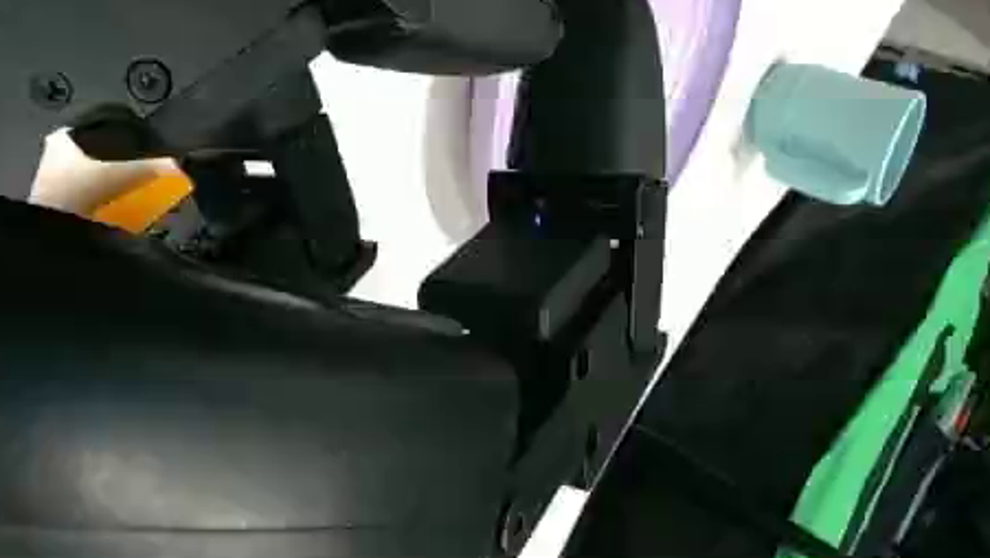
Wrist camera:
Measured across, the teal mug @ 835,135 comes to 10.9 centimetres.
